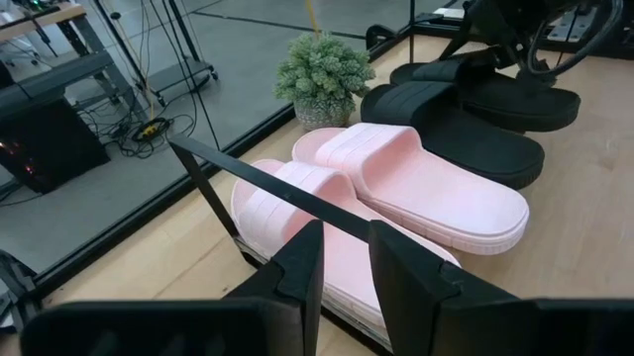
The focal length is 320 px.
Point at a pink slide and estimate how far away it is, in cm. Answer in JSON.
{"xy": [454, 207], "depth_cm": 28.6}
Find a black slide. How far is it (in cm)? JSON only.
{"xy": [493, 152], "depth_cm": 32.7}
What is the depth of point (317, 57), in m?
0.443
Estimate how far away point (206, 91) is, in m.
2.759
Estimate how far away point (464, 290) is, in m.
0.062
